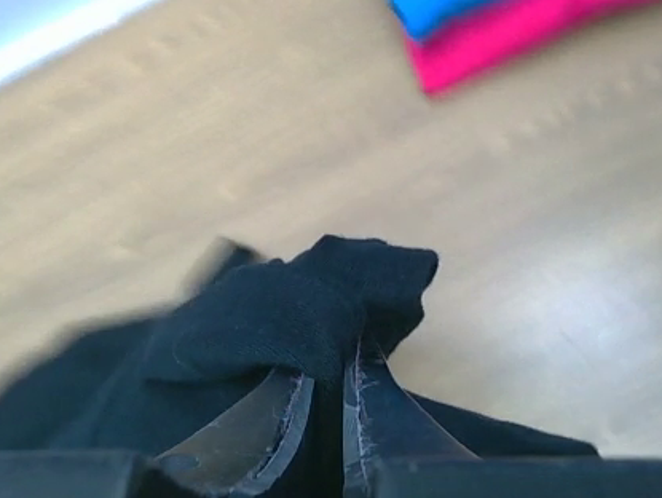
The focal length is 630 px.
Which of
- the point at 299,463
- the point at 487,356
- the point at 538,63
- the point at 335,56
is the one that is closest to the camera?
the point at 299,463

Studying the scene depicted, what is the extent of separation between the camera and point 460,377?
0.43 metres

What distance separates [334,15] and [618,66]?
0.786 ft

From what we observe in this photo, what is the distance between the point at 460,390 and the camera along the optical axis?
43.1 centimetres

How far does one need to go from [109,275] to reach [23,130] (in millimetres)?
191

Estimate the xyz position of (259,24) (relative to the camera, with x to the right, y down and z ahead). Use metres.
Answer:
(-0.064, -0.201, 0.574)

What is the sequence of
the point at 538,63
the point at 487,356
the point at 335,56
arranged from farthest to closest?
the point at 335,56 > the point at 538,63 > the point at 487,356

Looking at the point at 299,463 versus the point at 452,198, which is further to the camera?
the point at 452,198

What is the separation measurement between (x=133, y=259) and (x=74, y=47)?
0.24 metres

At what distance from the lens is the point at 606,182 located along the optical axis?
441mm

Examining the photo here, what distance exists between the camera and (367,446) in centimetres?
8.0

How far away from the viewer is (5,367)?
0.55 metres

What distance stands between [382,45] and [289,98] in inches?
3.51

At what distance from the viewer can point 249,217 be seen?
1.702 ft

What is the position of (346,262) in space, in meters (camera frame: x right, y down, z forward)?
(0.005, 0.004, 0.185)

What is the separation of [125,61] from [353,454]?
1.966 ft

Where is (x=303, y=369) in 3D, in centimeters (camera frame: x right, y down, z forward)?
(-0.5, 2.2, 11.4)

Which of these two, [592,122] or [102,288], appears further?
[102,288]

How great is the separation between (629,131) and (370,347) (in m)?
0.40

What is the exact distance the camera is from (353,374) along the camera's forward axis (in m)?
0.11

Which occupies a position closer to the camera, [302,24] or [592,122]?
[592,122]

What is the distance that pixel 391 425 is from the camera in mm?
87

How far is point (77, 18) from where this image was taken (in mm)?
623
